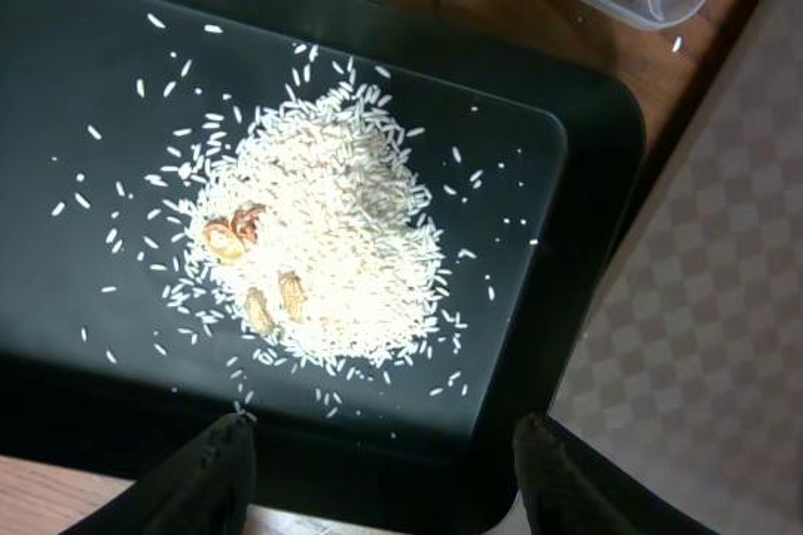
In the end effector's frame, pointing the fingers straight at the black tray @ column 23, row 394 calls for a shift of 15 centimeters to the left and 7 centimeters down.
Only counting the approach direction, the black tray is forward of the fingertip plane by 9 centimeters.
